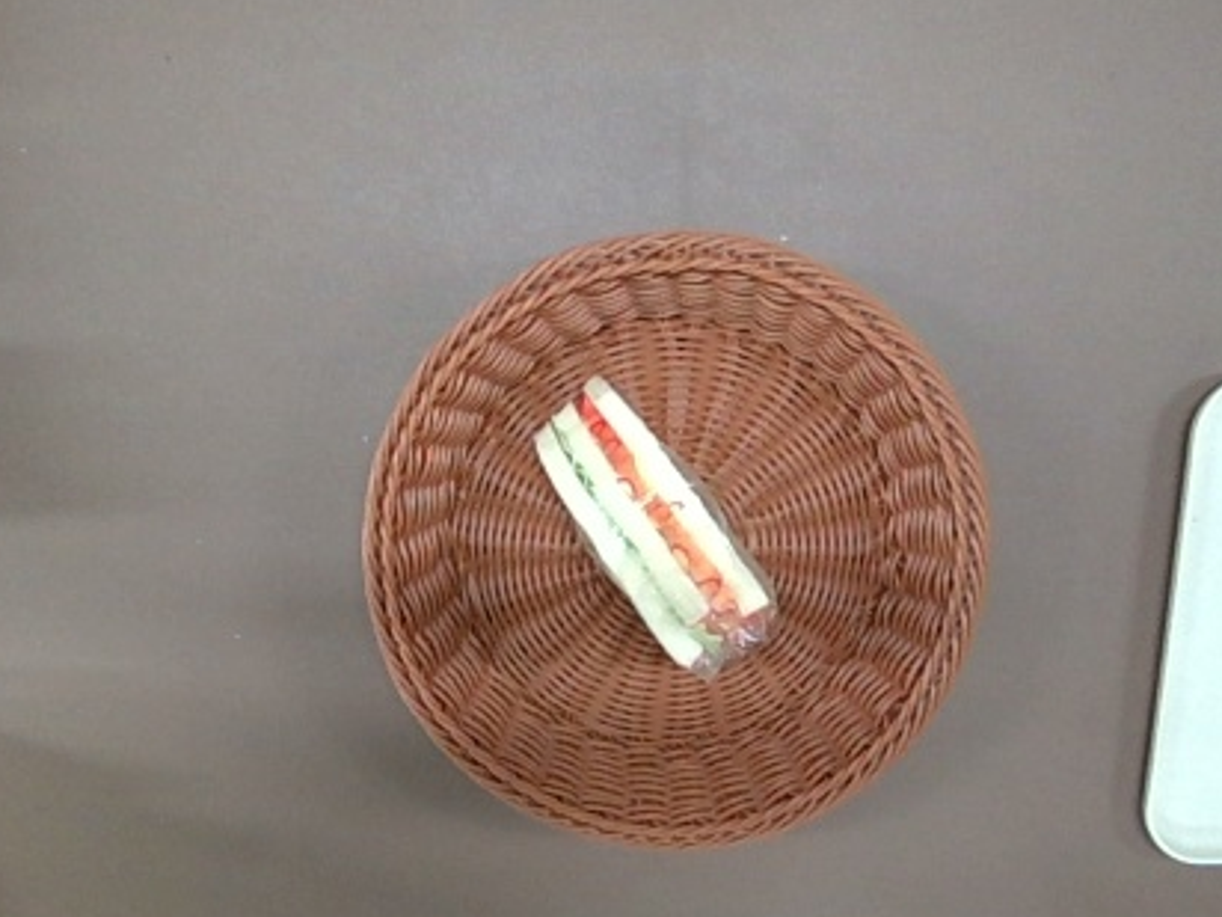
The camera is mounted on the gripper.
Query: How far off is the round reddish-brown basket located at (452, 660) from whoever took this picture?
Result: Close to 570 mm.
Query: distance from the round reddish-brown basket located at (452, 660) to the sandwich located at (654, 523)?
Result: Around 140 mm.
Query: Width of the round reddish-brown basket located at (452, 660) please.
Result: 290 mm, roughly.
